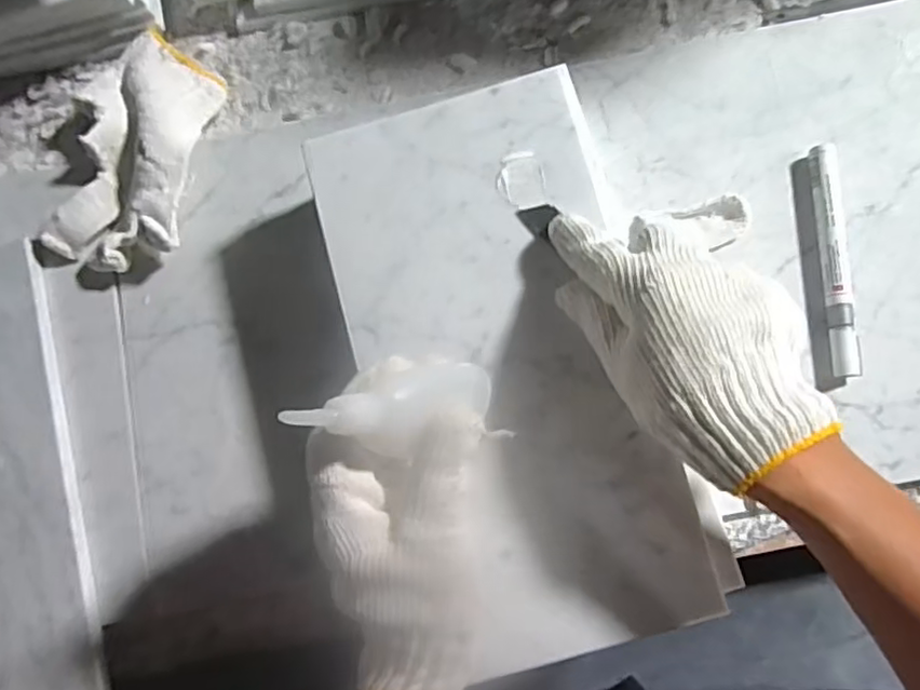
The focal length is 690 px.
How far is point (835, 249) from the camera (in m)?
0.415
